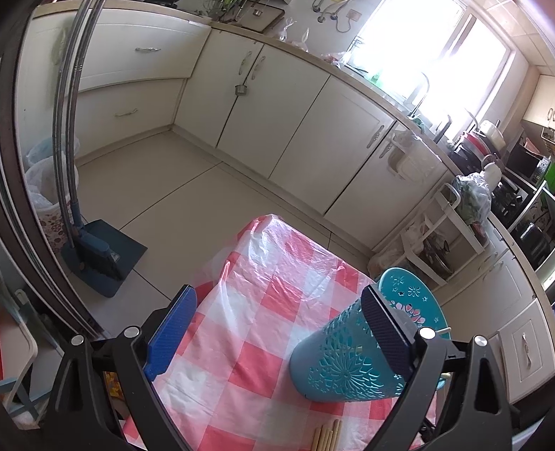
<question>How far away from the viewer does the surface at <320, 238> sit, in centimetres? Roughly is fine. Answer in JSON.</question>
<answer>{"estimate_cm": 120}</answer>
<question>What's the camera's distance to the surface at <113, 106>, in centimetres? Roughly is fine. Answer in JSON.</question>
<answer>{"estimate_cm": 66}</answer>
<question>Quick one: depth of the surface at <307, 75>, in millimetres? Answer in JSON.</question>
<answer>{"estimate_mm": 845}</answer>
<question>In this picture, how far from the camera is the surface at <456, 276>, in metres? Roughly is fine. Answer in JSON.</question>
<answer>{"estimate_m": 0.85}</answer>
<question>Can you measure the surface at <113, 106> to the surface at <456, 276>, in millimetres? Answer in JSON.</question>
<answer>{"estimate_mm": 1883}</answer>
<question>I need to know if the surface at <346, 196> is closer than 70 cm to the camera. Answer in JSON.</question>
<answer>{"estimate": false}</answer>
